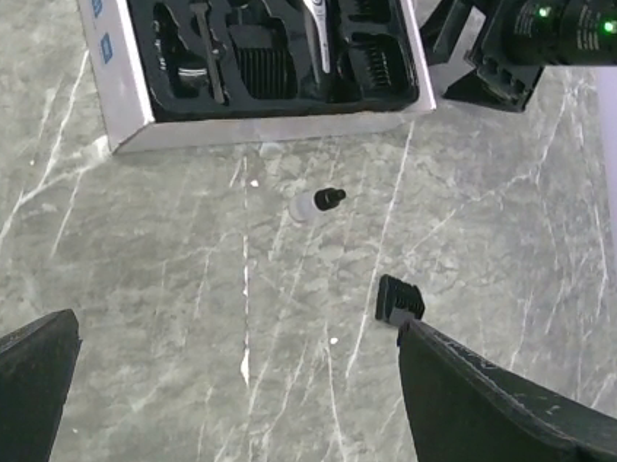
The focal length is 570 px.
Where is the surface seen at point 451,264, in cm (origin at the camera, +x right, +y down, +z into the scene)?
(14.1, 3.4, 57.9)

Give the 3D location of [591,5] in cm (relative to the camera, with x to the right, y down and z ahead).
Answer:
(20.1, -16.1, 43.2)

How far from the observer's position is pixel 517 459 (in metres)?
0.082

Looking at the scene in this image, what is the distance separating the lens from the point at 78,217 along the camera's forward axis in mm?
351

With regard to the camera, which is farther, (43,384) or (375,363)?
(375,363)

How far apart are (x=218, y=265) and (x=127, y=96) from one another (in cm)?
13.3

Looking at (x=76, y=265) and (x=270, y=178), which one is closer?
(x=76, y=265)

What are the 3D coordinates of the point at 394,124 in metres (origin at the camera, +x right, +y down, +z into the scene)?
(0.078, -0.098, 0.542)

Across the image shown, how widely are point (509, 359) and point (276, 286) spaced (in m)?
0.310

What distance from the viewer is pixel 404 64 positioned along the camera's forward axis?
477 millimetres

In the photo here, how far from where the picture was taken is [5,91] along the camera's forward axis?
335mm

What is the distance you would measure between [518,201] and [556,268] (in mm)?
100

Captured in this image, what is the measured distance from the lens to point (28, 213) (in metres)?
0.332

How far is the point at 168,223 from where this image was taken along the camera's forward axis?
390 mm

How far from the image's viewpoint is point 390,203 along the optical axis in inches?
21.15

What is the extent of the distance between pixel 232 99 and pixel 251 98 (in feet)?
0.054

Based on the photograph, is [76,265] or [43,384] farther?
[76,265]

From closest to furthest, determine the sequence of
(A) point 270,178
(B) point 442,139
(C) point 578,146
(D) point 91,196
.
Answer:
1. (D) point 91,196
2. (A) point 270,178
3. (B) point 442,139
4. (C) point 578,146

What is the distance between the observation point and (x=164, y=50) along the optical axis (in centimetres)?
35.1

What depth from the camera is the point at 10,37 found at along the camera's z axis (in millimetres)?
344

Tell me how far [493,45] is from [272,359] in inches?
12.44

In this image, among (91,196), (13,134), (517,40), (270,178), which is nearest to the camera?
(13,134)

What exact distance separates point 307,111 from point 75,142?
16.3 cm
